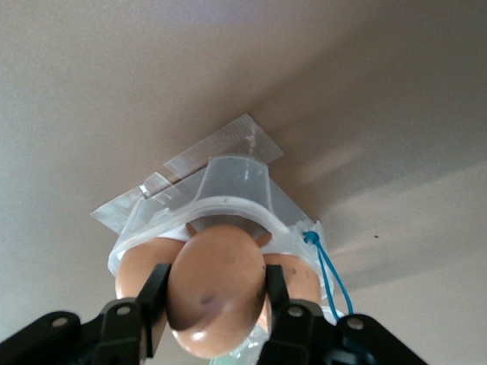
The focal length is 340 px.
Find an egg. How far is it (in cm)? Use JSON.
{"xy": [216, 289], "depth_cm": 12.4}
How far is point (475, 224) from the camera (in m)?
0.188
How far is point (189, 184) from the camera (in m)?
0.176
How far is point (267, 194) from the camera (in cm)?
15.9
